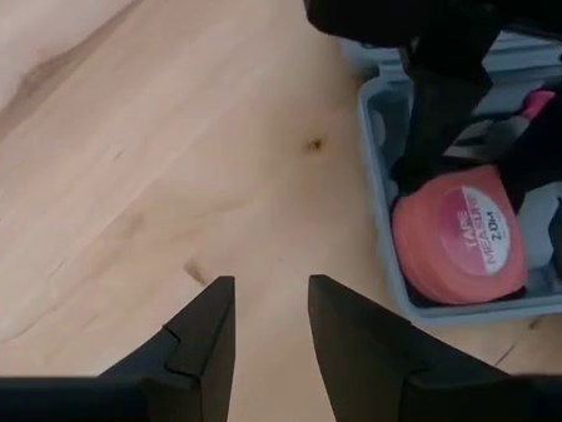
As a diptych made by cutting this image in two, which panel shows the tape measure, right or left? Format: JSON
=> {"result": "right"}
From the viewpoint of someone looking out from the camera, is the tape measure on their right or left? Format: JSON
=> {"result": "right"}
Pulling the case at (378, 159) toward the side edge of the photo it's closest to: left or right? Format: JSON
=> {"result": "right"}
